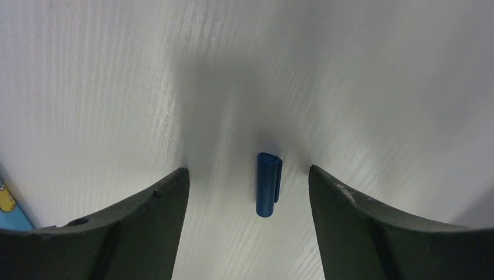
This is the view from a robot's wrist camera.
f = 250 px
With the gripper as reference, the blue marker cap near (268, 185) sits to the right.
